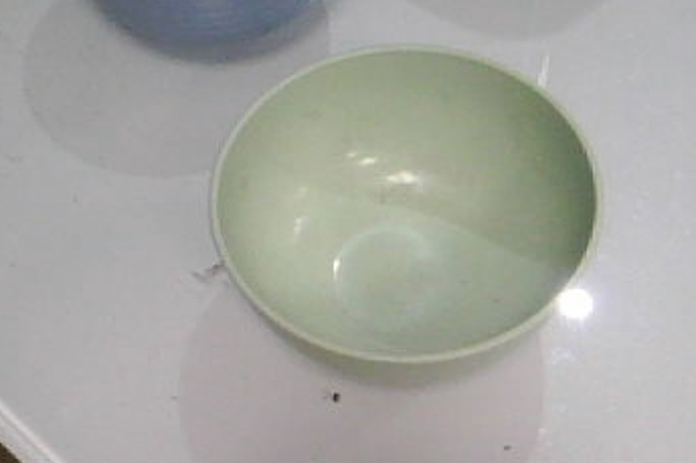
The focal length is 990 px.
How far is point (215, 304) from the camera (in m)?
0.388
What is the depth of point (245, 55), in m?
0.452
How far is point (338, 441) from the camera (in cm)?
36.0
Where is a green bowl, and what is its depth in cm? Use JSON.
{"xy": [403, 193], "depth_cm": 39.1}
